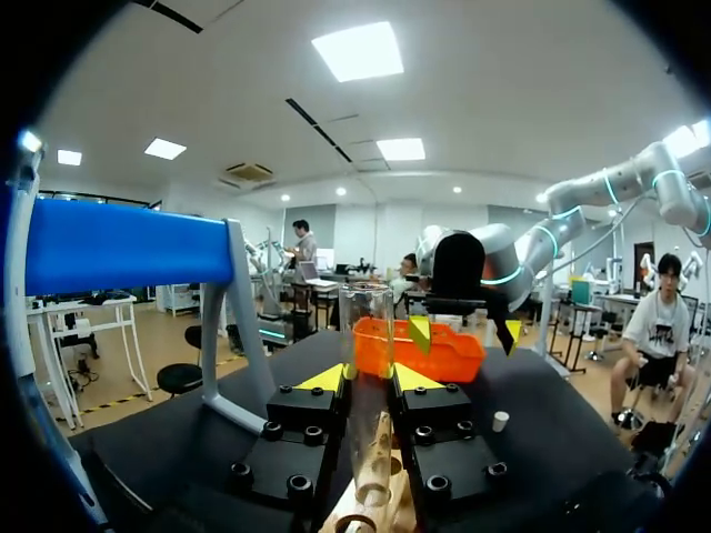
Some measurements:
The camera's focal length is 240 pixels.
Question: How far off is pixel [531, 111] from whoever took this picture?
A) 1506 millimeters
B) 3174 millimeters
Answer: A) 1506 millimeters

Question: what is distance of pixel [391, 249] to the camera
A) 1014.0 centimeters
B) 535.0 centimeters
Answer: B) 535.0 centimeters

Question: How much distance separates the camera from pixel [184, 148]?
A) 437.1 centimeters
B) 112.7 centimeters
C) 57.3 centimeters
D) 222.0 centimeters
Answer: D) 222.0 centimeters

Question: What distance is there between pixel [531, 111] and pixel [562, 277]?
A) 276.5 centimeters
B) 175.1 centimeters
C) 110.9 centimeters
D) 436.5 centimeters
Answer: D) 436.5 centimeters

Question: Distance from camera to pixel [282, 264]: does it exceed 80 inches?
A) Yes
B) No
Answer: A) Yes

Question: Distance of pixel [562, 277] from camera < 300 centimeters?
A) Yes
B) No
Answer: B) No

